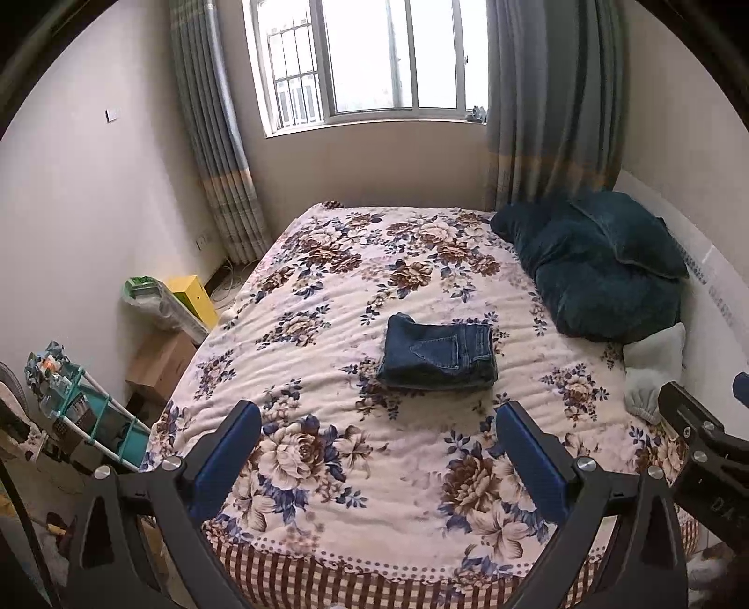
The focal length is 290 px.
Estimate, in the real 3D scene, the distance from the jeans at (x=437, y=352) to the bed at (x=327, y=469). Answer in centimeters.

39.5 centimeters

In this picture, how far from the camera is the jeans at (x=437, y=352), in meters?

0.709 meters

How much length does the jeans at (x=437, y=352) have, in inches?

11.1 inches

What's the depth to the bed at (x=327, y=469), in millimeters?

609 millimeters

